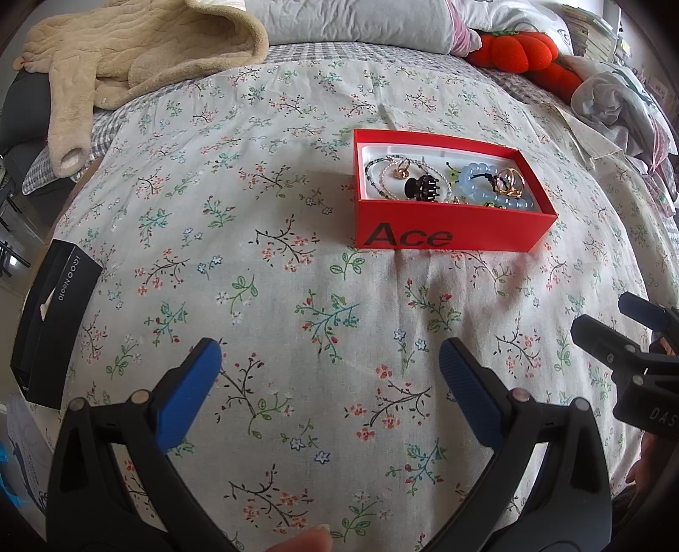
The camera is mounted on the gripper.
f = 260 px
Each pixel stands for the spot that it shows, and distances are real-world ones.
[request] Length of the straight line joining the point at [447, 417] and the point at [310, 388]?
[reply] 9.7 cm
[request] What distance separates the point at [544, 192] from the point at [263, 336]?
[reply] 26.7 cm
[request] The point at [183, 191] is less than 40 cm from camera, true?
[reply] Yes
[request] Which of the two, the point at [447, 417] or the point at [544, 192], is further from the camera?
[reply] The point at [544, 192]
